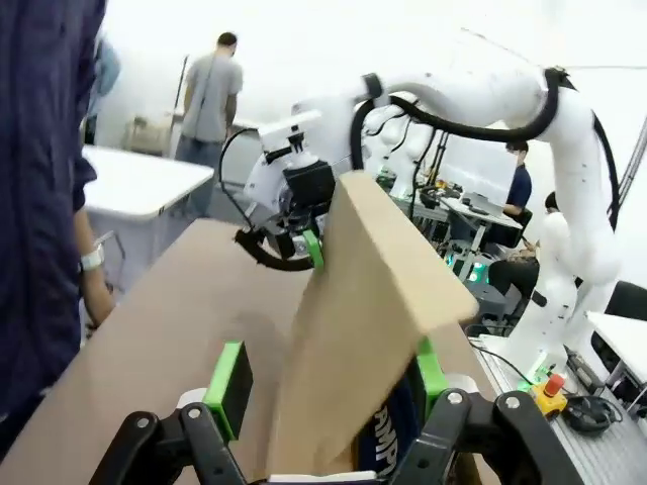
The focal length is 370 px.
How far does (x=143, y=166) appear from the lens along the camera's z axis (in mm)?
1138

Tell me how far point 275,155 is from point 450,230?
232.0 centimetres

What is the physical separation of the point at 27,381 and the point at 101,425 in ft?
0.386

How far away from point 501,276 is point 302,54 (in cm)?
280.2

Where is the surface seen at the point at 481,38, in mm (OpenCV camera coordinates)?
(1699, -2254, 3249)

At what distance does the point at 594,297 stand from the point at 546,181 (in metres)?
1.335

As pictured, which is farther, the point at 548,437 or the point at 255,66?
the point at 255,66

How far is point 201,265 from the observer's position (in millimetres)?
651

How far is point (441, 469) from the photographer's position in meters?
0.074

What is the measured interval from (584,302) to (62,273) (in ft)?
9.656

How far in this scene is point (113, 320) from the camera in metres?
0.443

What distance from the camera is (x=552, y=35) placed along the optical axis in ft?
10.128

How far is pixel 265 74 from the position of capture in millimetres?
3446

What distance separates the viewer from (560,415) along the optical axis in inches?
25.76

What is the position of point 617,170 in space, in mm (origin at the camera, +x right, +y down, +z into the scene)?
(2284, -607, 2160)

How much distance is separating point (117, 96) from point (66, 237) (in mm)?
4085

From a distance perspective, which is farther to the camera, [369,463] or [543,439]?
[369,463]

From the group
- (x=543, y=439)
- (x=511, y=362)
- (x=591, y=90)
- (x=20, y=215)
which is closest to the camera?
(x=543, y=439)

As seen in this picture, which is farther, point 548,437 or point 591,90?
point 591,90

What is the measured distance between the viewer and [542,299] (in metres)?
0.718

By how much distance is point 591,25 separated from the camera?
2.486 m

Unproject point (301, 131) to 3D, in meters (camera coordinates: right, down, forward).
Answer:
(-0.027, -0.140, 0.427)

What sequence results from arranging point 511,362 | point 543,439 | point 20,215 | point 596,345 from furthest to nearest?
point 596,345 → point 511,362 → point 20,215 → point 543,439
